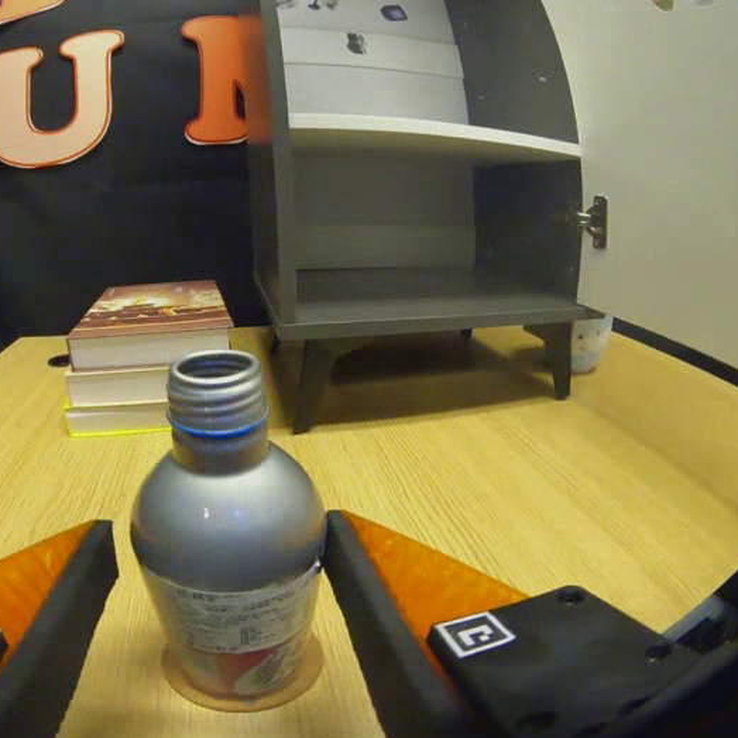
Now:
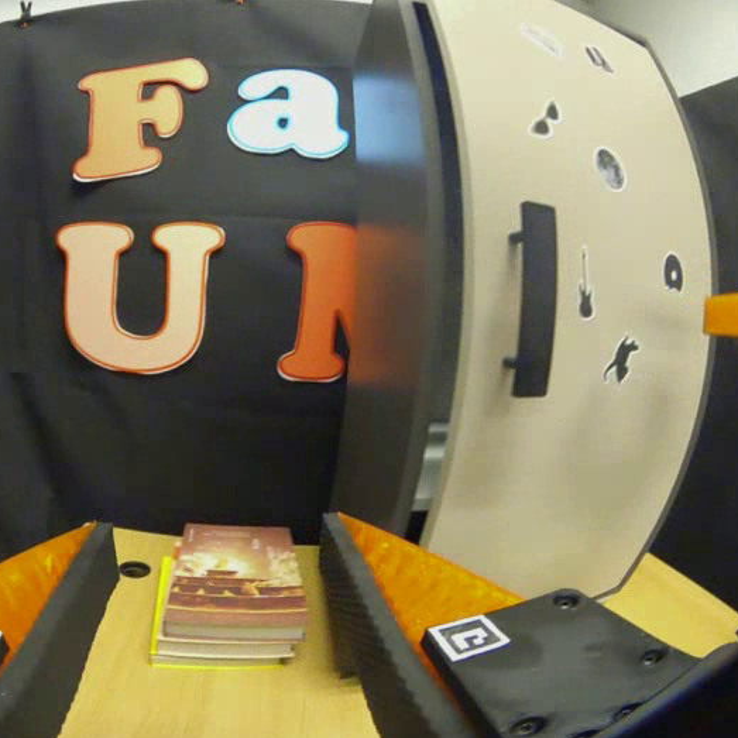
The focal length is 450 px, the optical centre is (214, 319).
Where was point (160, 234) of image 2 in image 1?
[66, 46]
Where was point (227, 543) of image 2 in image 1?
[148, 292]
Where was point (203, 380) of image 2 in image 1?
[115, 160]
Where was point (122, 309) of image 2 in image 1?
[35, 113]
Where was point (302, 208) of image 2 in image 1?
[194, 12]
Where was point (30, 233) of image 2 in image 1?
out of view
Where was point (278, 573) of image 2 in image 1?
[200, 300]
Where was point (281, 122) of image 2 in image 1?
out of view
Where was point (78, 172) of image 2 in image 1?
out of view
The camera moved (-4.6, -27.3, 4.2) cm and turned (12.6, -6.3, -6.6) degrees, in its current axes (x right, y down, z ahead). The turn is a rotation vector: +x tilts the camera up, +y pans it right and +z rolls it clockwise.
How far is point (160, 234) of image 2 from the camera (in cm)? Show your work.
Match in image 1: (66, 46)
Lens distortion: too large to triangulate
Estimated depth: about 78.1 cm
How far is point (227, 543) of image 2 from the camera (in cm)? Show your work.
Match in image 1: (148, 292)
Lens distortion: too large to triangulate
Estimated depth: about 56.0 cm
